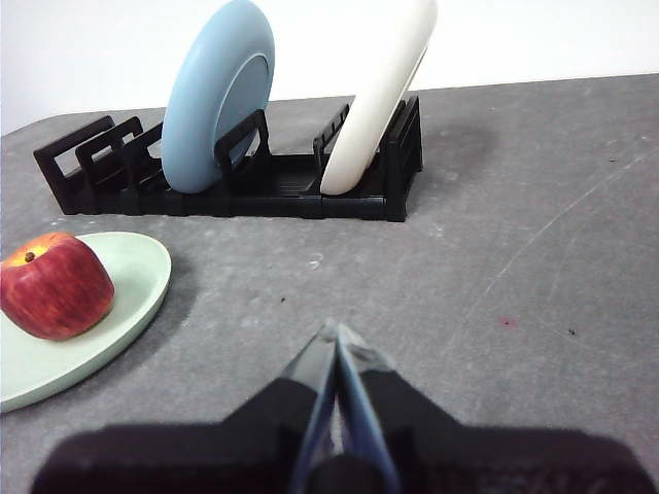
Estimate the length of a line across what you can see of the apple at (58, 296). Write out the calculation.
Actual size ≈ 7.2 cm
Endpoints: (23, 246), (83, 331)
Size in pixels = √((83 - 23)² + (331 - 246)²) = 104 px
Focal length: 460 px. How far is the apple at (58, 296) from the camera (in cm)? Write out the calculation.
Depth = focal length · actual size / size in pixels = 460 · 7.2 / 104 = 31.8 cm
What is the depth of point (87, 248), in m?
0.34
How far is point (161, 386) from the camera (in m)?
0.30
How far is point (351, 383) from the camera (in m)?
0.10
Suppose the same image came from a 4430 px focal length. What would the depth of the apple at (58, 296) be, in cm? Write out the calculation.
Depth = focal length · actual size / size in pixels = 4430 · 7.2 / 104 = 306.7 cm
